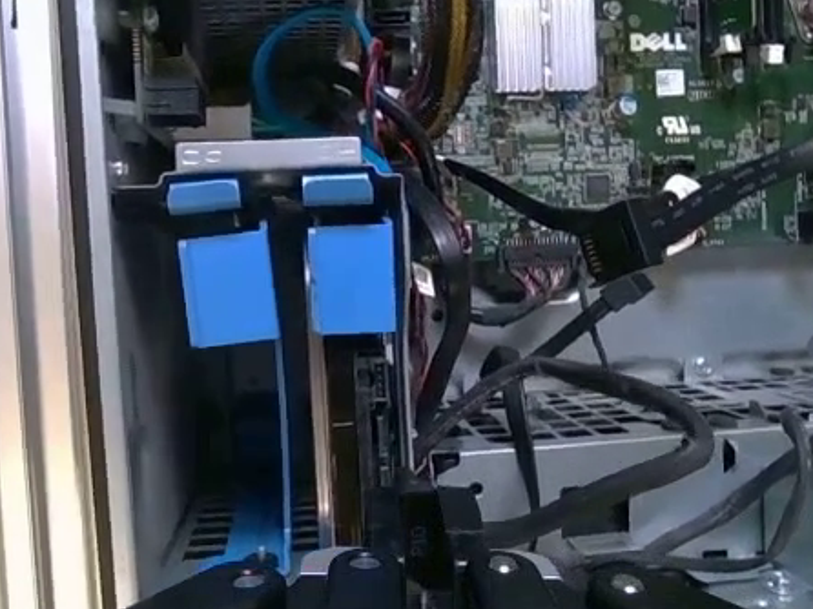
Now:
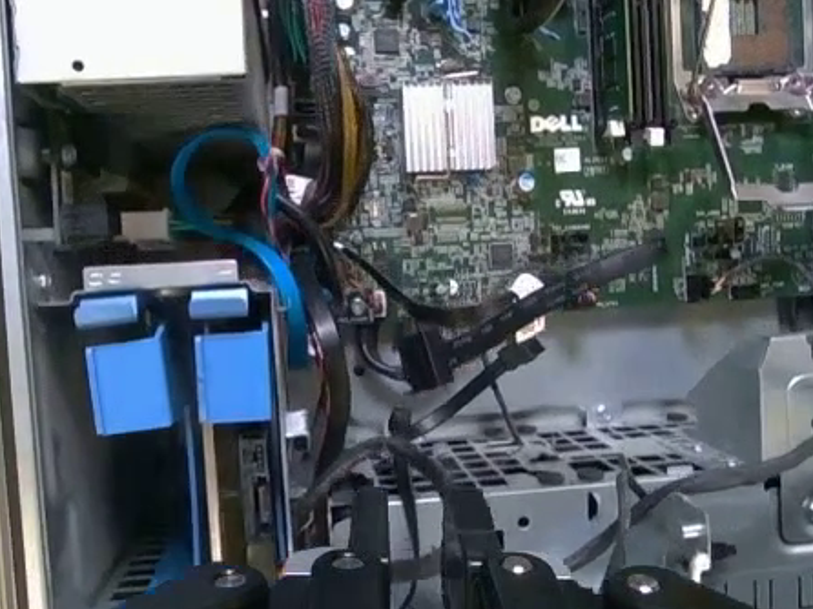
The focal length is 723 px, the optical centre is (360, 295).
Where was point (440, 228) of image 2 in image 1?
[530, 157]
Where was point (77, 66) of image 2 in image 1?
out of view
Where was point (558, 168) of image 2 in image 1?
[660, 92]
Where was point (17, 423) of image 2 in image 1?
[99, 327]
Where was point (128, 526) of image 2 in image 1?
[193, 480]
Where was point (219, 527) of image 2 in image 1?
[328, 463]
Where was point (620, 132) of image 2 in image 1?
[736, 47]
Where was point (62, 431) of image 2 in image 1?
[137, 354]
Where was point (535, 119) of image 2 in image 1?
[635, 36]
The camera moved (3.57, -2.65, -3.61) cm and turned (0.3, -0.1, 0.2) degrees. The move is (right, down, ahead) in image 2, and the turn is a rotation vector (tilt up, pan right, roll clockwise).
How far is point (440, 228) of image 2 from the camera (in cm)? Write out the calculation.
In image 1: (530, 157)
Lens distortion: small
With the camera's turn undone = (530, 157) rotated by (-0.3, 0.1, -0.2) degrees = (531, 160)
Parallax in x = 531 - 440 = 91 px
Pixels from centre = 531 - 360 = 171 px
Depth = (focal length · move right - pixels from centre · move ahead) / parallax = (723 · 3.57 - 171 · (-3.61)) / 91 = (2581.11 - (-617.31)) / 91 = 3198.42 / 91 = 35.1 cm
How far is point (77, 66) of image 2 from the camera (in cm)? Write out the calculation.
In image 1: out of view, so can't triangulate
Depth by eye ≈ 19.4 cm
